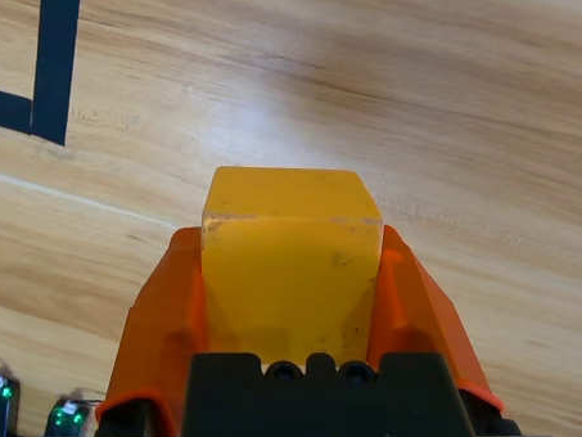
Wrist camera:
Input: What distance separates pixel 27,0 from the camera? Round it. Write numbers in words.
Output: twenty-four centimetres
Input: Estimate the camera's range to the yellow cube at 292,262. Round it. Write numbers in words.
Output: twelve centimetres
Input: How far is pixel 26,30 from me, looking through this camera? Round it. Write numbers in words.
Output: twenty-four centimetres
Input: Range to pixel 378,17? Round it. Write numbers in words.
Output: twenty-three centimetres
Input: So how far away from us is pixel 159,49 in this picture? Round it. Write numbers in words.
Output: twenty-four centimetres
